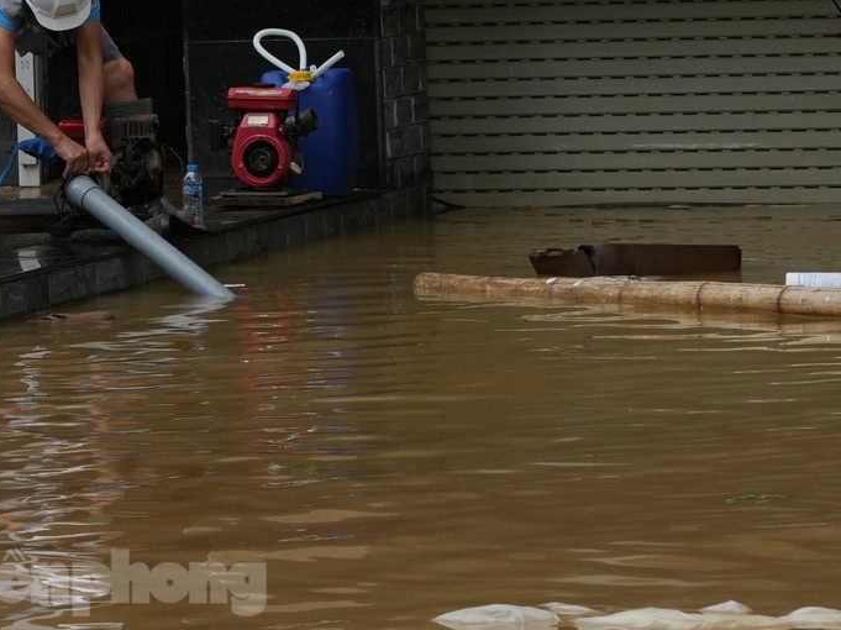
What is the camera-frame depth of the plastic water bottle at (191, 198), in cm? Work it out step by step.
Opposite edges: (192, 162), (195, 224)
True size parallel to the image plane: about 24.8 cm
Size in the image = sqrt((195 - 192)^2 + (224 - 162)^2) = 62 px
Focal length: about 4940 px
Depth = focal length * true size / size in the image = 4940 * 24.8 / 62 = 1976.0 cm
